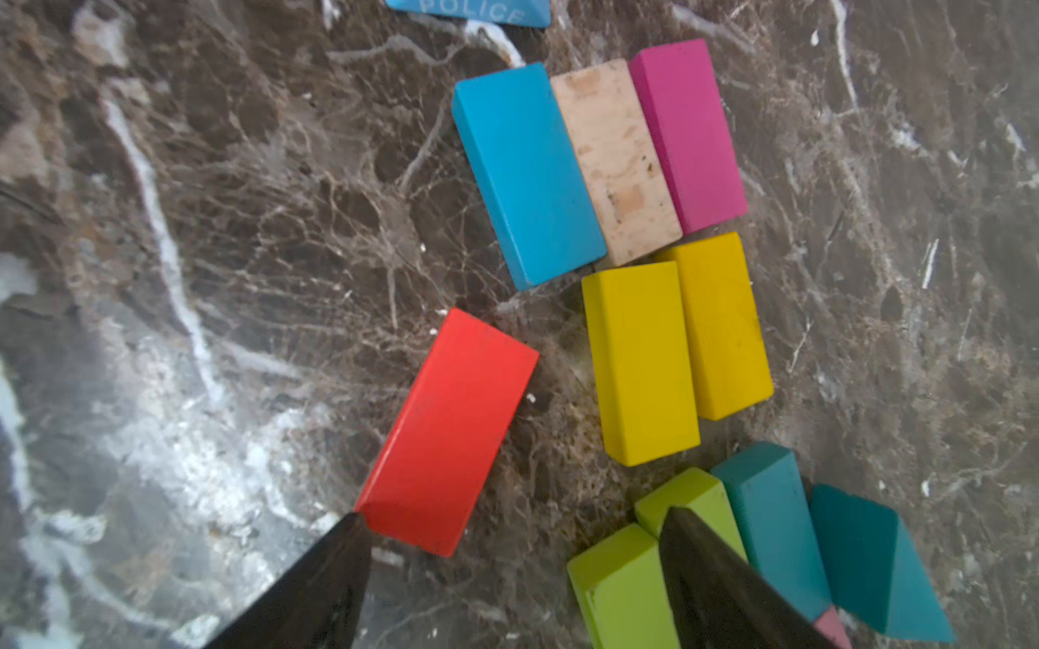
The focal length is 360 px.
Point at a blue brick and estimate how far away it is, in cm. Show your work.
Location: (506, 111)
Opposite edges: (480, 189), (575, 157)
Apparent size = √((575 − 480)² + (189 − 157)²) = 100 px
Physical size ≈ 3.2 cm
Distance = focal length × physical size ÷ apparent size = 360 × 3.2 ÷ 100 = 11.5 cm
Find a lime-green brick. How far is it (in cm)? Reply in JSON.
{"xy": [615, 573], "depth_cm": 11.6}
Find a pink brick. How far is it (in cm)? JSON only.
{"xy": [672, 73], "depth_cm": 12.6}
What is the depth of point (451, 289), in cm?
11.8
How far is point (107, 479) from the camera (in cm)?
9.4
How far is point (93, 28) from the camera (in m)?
0.095
